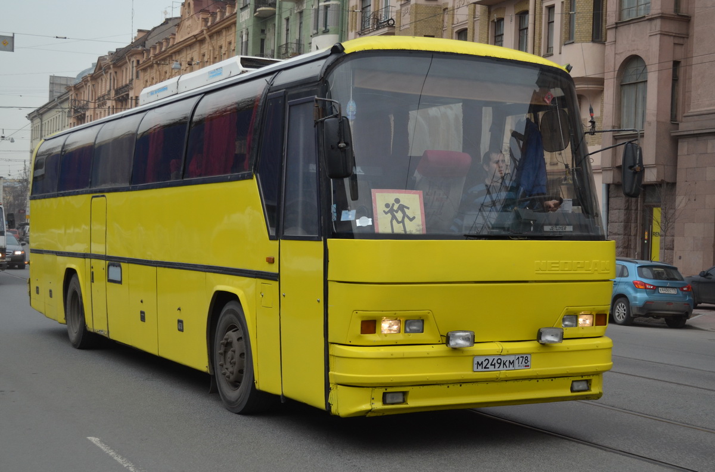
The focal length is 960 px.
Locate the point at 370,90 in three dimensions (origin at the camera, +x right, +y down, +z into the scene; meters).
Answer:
(0.09, -1.07, 7.06)

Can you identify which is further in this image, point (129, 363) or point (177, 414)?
point (129, 363)

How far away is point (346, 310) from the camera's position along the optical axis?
22.0 feet

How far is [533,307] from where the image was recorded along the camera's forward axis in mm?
7242

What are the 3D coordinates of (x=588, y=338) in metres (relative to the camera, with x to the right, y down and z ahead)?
(1.81, 0.80, 7.55)

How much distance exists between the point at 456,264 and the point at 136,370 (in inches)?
233

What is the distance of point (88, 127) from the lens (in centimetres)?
1391

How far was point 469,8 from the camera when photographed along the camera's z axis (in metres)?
39.2

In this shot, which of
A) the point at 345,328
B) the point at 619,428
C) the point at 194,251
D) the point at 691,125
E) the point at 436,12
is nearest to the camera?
the point at 345,328

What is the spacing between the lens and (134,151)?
1152 cm

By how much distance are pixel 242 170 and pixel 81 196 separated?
5.67m

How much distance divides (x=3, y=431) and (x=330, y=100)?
389 cm

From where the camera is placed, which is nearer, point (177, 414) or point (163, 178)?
point (177, 414)

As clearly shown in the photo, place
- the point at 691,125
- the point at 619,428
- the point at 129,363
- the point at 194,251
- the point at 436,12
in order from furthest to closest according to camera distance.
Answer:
the point at 436,12, the point at 691,125, the point at 129,363, the point at 194,251, the point at 619,428

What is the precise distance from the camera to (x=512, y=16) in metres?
36.8

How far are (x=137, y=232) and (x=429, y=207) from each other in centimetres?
530

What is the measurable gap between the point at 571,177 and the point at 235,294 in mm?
3072

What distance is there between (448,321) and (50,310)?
9.74m

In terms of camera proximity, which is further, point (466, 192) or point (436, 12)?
point (436, 12)

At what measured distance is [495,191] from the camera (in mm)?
7148

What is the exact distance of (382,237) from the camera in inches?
263

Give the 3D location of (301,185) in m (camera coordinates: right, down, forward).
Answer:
(-0.43, -0.39, 7.46)

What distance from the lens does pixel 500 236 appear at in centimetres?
708
